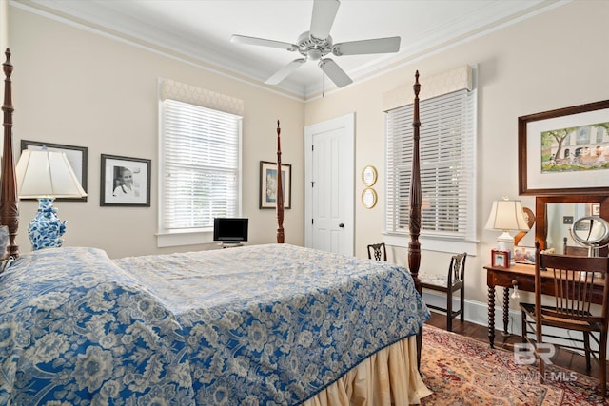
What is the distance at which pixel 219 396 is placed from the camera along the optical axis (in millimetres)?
1016

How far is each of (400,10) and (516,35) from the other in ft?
3.80

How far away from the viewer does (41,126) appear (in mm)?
2787

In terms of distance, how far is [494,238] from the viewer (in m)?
3.05

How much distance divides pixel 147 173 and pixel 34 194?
52.4 inches

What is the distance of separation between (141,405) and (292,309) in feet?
2.07

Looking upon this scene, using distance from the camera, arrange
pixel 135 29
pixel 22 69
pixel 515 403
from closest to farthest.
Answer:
pixel 515 403 < pixel 22 69 < pixel 135 29

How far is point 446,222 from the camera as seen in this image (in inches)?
134

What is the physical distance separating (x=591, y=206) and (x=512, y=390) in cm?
166

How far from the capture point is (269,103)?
467cm

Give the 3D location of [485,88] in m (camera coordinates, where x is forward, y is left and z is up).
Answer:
(3.13, -1.92, 1.21)

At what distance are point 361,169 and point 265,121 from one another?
1.66 m

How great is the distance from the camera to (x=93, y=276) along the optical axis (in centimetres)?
96

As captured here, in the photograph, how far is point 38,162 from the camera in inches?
87.2

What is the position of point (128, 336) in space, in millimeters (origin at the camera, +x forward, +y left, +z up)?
(855, 509, -386)

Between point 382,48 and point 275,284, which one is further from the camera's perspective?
point 382,48

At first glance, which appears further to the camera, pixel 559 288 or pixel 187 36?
pixel 187 36

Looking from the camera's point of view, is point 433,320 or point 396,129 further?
point 396,129

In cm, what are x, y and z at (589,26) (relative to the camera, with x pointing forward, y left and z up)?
(251, -242, 150)

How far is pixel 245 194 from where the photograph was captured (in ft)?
14.3

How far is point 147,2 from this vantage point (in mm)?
2992

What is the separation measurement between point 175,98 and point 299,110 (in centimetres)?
214

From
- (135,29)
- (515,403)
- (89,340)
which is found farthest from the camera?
(135,29)
